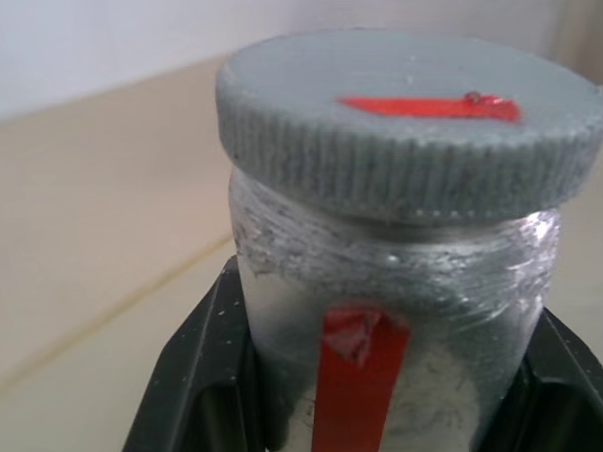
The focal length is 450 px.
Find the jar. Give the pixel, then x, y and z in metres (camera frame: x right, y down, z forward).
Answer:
(404, 297), at (0.012, 0.008, 0.052)

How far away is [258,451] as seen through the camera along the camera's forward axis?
6.6 cm

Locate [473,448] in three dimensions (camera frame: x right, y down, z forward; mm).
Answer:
(26, 34, 66)

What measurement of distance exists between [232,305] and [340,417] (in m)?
0.02

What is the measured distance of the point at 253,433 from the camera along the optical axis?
64 mm

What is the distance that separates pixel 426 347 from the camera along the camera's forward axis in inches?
2.13

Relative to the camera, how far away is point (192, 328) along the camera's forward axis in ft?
0.22

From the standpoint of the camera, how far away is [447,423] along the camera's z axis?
0.06 metres

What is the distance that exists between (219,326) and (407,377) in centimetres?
2.8

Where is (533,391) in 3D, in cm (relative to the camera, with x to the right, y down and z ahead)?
(3.2, 2.3, 5.9)

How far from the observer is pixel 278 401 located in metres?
0.07

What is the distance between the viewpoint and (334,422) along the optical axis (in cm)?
6.0

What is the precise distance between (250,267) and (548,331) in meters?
0.05

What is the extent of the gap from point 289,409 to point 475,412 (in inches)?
1.03

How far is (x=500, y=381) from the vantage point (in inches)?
2.34
